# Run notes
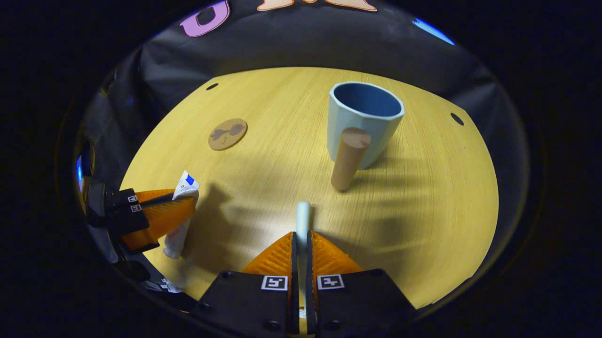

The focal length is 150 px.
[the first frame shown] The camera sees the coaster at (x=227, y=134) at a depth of 25.1 cm.
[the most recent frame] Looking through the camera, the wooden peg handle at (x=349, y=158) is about 11.9 cm away.
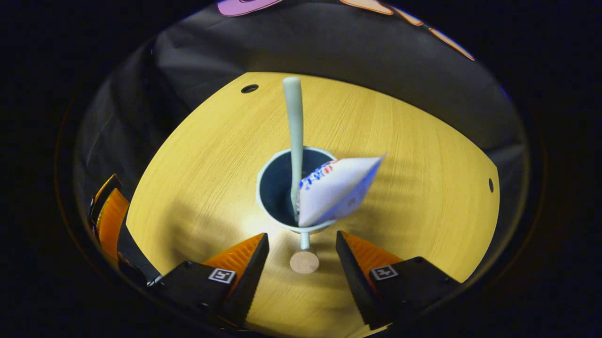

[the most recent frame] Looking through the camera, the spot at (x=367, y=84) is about 32.8 cm away.
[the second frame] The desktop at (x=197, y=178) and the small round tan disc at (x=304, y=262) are 25.6 cm apart.
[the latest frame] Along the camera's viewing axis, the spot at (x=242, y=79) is 38.4 cm out.
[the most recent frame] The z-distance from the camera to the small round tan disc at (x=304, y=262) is 9.7 cm.
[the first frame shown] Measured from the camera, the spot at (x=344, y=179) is 14.9 cm away.
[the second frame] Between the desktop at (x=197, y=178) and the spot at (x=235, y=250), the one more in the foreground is the spot at (x=235, y=250).
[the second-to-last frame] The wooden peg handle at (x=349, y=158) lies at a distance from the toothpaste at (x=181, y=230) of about 22.2 cm.
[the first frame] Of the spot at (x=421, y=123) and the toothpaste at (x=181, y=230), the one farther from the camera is the spot at (x=421, y=123).
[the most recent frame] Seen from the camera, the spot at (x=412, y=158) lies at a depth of 23.4 cm.
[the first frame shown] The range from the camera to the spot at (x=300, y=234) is 13.9 cm.
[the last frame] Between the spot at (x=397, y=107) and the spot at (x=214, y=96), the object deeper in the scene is the spot at (x=214, y=96).
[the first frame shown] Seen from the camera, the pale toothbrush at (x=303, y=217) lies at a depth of 14.6 cm.
